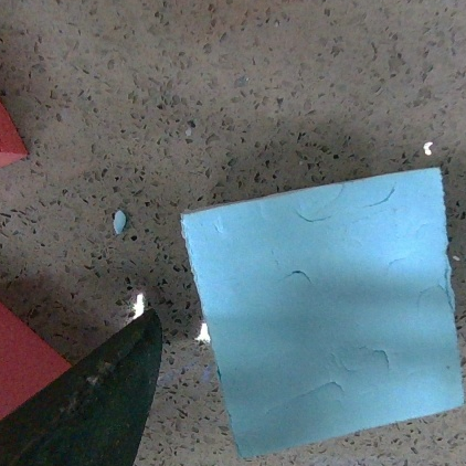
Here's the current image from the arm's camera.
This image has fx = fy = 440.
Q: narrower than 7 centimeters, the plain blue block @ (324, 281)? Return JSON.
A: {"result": true}
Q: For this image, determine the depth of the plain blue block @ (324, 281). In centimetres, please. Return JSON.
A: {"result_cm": 9.9}
